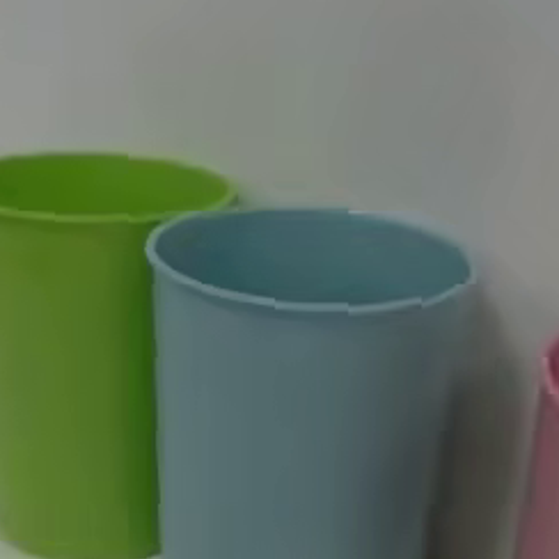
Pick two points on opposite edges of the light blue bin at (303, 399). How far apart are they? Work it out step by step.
Physical size ≈ 14.6 cm
Edge pixels: (158, 459), (439, 445)
Apparent size = √((439 − 158)² + (459 − 445)²) = 281 px
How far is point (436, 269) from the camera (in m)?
0.485
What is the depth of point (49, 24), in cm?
62.2
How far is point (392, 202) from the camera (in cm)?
50.9
